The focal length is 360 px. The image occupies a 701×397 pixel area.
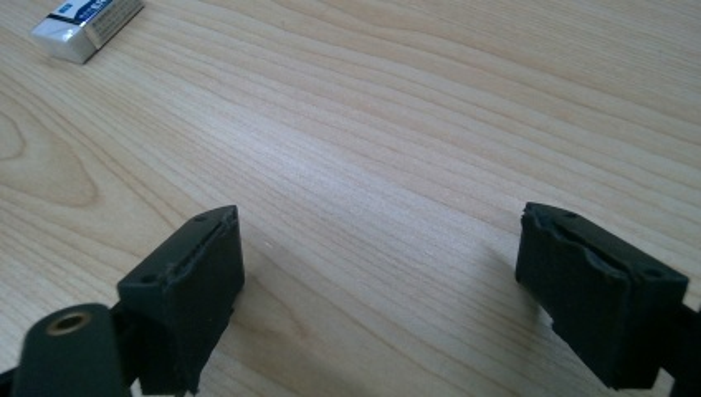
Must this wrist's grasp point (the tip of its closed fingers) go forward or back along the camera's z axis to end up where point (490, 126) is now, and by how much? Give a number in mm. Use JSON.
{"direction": "forward", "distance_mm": 18}

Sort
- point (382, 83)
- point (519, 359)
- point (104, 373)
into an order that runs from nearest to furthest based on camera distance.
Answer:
point (104, 373) → point (519, 359) → point (382, 83)

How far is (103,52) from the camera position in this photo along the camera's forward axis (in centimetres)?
14.9

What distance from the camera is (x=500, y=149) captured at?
4.95 inches

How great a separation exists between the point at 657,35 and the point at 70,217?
23.7 centimetres

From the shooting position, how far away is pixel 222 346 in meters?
0.095

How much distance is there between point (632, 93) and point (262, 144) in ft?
0.468

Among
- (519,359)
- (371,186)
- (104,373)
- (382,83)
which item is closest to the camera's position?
(104,373)

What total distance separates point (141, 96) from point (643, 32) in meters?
0.211

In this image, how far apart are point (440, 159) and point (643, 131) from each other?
0.077 metres

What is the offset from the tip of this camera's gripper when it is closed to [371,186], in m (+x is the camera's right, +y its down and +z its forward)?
(-0.002, -0.011, 0.006)

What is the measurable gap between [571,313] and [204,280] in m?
0.072

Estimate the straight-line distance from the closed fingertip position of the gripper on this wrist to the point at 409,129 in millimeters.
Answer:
38

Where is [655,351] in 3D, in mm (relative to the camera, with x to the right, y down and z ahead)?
(52, 26, 60)

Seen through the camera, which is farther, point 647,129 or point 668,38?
point 668,38

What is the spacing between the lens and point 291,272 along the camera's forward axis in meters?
0.105

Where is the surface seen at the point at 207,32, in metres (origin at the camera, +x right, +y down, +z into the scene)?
(-0.062, -0.072, 0.155)

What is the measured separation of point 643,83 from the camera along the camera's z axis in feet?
0.462

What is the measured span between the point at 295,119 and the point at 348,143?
0.022 meters

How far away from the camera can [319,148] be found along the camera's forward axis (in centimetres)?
12.5

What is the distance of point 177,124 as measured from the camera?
0.130 metres

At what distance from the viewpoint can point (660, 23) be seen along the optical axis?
158 millimetres

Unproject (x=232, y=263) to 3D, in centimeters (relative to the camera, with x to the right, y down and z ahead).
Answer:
(-2.7, 1.5, 8.2)

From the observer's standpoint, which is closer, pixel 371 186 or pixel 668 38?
pixel 371 186

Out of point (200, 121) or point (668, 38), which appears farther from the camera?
point (668, 38)

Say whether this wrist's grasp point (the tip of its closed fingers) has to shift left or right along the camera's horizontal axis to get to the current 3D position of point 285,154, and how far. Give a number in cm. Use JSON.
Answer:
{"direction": "left", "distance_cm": 3.1}

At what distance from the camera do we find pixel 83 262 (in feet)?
0.343
